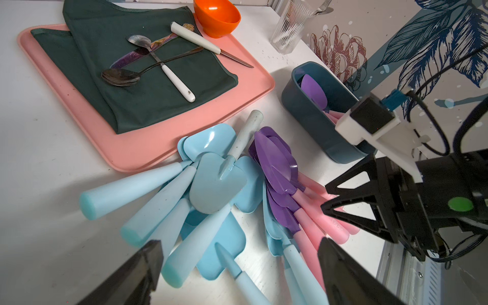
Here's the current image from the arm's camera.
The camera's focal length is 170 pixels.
left/right shift for the dark blue oblong storage box at column 341, row 151	Right: 21.5cm
